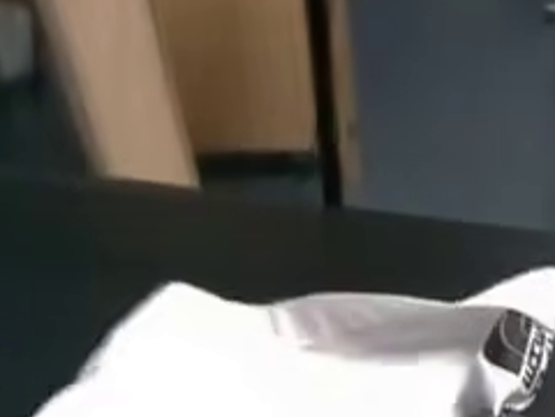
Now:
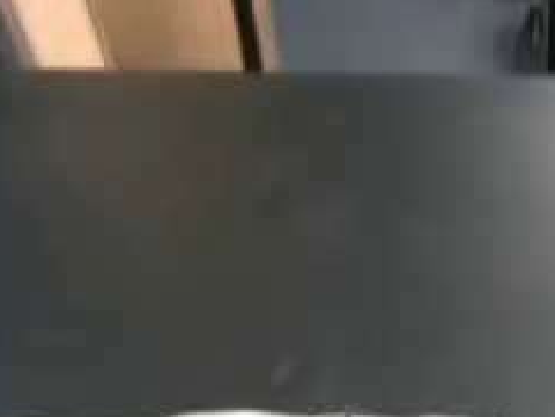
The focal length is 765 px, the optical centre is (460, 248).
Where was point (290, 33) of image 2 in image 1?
[366, 54]
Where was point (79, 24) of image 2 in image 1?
[146, 61]
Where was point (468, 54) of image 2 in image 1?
out of view
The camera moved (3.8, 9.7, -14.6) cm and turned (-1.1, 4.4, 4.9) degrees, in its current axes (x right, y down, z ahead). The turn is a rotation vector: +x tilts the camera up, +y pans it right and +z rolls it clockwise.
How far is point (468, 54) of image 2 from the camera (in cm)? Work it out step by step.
Match in image 1: out of view, so can't triangulate
Depth by eye ≈ 270.0 cm
